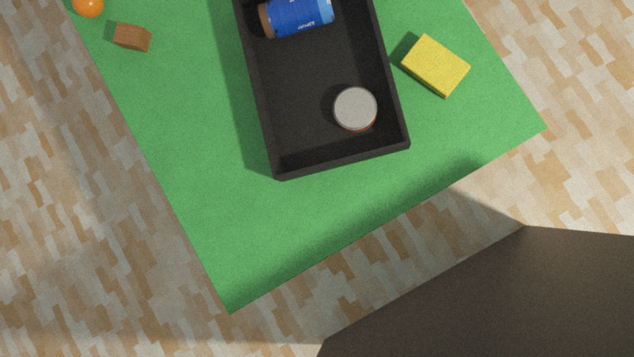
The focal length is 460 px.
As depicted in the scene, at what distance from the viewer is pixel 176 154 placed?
0.970 m

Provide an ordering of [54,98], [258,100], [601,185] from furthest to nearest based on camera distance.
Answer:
[54,98] → [601,185] → [258,100]

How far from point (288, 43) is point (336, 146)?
23.7 centimetres

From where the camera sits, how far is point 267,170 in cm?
93.9

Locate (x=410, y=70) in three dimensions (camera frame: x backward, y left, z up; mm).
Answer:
(-881, -178, 206)

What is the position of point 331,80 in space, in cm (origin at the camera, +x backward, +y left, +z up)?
(-92.9, -2.9, 19.7)

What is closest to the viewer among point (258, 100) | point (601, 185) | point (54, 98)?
point (258, 100)

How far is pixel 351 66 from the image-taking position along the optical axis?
3.033 ft

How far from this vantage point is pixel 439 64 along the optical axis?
34.14 inches

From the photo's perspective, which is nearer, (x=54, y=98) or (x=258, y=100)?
(x=258, y=100)

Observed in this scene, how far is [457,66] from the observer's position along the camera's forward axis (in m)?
0.862

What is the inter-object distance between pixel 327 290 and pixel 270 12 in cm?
94.7

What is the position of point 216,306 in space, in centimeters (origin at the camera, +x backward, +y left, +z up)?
(-157.3, 34.1, -43.5)

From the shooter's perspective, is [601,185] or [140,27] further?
[601,185]

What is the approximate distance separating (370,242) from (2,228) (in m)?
1.361

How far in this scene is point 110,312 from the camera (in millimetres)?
1629

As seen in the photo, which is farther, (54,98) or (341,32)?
(54,98)

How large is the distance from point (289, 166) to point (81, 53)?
1.220 meters

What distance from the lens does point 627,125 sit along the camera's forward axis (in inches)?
55.86

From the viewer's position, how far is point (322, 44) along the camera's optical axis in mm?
937

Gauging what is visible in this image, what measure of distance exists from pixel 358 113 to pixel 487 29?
0.863 meters

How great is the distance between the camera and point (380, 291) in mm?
1495

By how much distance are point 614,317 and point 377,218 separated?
0.422m
